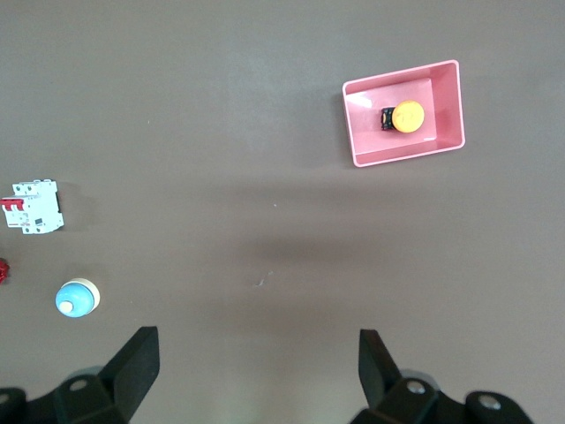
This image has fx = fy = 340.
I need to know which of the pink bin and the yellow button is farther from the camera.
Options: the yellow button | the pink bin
the pink bin
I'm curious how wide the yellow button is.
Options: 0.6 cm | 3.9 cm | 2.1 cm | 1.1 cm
3.9 cm
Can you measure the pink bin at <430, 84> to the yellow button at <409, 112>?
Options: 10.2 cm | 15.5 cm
10.2 cm
